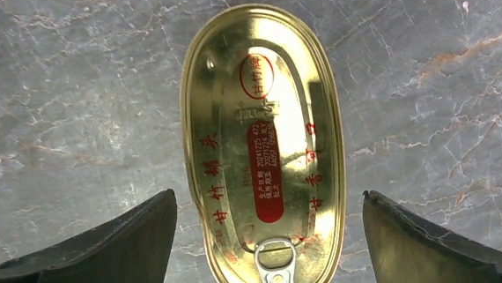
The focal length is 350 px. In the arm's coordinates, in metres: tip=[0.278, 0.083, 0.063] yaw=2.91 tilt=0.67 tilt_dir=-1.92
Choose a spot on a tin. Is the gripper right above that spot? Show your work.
Tin: pixel (264, 141)
Going straight down, the gripper lands at: (260, 171)
Offset right in the picture ≈ 0.000 m
Offset up in the picture ≈ 0.025 m
Picture right, in the arm's axes = (cos(yaw), sin(yaw)) = (cos(2.91), sin(2.91)) = (-0.973, 0.230)
Picture up, in the arm's axes = (-sin(yaw), cos(yaw)) = (-0.230, -0.973)
Move = offset right × picture right + offset up × picture up = 0.000 × (-0.973, 0.230) + 0.025 × (-0.230, -0.973) = (-0.006, -0.024) m
Goal = tip + move = (0.278, 0.083) + (-0.006, -0.024) = (0.272, 0.059) m
Distance to move = √((-0.006)² + (-0.024)²) = 0.025 m
Lined up (within 0.02 m)? 0.025 ≥ 0.02, so no
